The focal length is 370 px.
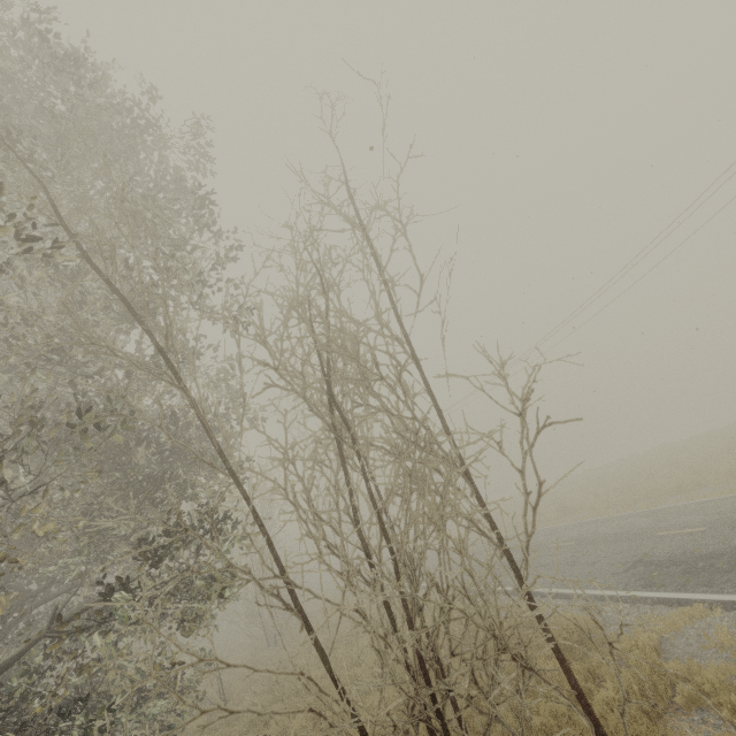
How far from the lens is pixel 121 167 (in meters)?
8.47

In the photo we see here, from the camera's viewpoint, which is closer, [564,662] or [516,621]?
[516,621]

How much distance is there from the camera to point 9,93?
820cm

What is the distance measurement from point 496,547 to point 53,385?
10.2m

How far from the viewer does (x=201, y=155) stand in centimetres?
1076

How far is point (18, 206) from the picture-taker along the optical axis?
4.34m

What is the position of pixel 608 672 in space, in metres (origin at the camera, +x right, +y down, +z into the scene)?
(3.84, 4.85, 5.87)

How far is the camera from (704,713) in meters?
4.93

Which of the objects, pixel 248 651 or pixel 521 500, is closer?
pixel 248 651

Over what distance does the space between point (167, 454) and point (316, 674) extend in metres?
8.86

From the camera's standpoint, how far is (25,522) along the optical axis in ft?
25.7

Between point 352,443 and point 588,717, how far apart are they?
4338mm

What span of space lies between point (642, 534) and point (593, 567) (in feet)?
7.90

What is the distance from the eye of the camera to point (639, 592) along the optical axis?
8555 mm

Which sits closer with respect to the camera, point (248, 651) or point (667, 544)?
point (667, 544)

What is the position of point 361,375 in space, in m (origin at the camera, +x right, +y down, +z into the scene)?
(-0.10, 0.12, 5.76)

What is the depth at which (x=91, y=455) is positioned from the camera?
799 centimetres

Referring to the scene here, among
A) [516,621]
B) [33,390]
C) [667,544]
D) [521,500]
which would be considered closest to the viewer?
[516,621]

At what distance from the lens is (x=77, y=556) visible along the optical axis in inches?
310

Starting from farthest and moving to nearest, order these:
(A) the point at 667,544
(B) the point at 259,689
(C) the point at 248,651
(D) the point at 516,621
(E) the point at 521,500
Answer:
(E) the point at 521,500
(C) the point at 248,651
(B) the point at 259,689
(A) the point at 667,544
(D) the point at 516,621

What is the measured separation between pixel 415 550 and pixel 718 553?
8.28 meters

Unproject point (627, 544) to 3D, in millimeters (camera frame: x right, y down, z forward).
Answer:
(8264, 5625, 11727)
